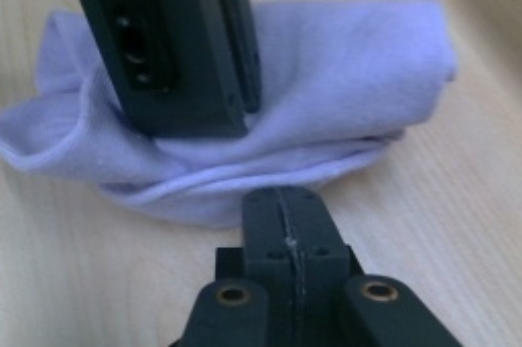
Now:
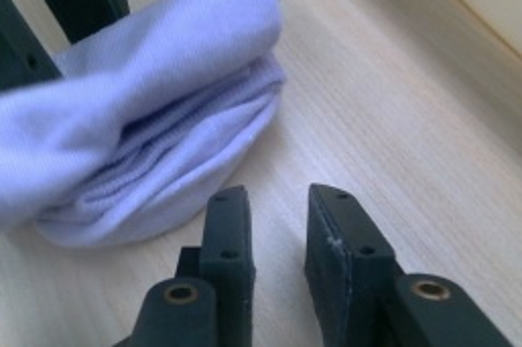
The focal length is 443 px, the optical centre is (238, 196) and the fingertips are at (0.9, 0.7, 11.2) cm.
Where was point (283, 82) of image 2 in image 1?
[396, 137]
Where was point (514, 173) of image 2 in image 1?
out of view
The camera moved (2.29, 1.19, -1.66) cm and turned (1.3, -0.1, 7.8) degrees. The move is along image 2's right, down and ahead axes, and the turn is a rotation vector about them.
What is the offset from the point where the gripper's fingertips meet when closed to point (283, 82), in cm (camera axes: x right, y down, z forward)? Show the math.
Match in image 1: (396, 137)
Lens distortion: small
Corrected for the turn = (396, 137) rotated by (-1.3, 0.1, -7.8) degrees = (388, 126)
Shift in x = 388 - 283 = 105 px
Pixels from centre = 388 - 238 = 150 px
Depth = (focal length * move right - pixels from centre * move ahead) / shift = (443 * 2.29 - 150 * (-1.66)) / 105 = (1014.47 - (-249)) / 105 = 1263.47 / 105 = 12.0 cm
Right of the camera = (x - centre x) * depth / focal length = (283 - 238) * 12.0 / 443 = 1.2 cm
Down from the camera = (y - centre y) * depth / focal length = (82 - 196) * 12.0 / 443 = -3.1 cm
Offset = (right, down, depth) - fingertips = (1.2, -3.1, 12.0) - (0.9, 0.7, 11.2) = (0.3, -3.8, 0.8) cm
Would closing now pinch that exact spot? no
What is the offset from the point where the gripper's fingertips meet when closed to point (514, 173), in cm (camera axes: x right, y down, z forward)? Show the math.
Match in image 1: out of view, so can't triangulate
Depth ≈ 12.8 cm
Right of the camera = (x - centre x) * depth / focal length = (514 - 238) * 12.8 / 443 = 8.0 cm
Down from the camera = (y - centre y) * depth / focal length = (173 - 196) * 12.8 / 443 = -0.7 cm
Offset = (right, down, depth) - fingertips = (8.0, -0.7, 12.8) - (0.9, 0.7, 11.2) = (7.1, -1.4, 1.6) cm
Would closing now pinch that exact spot? no
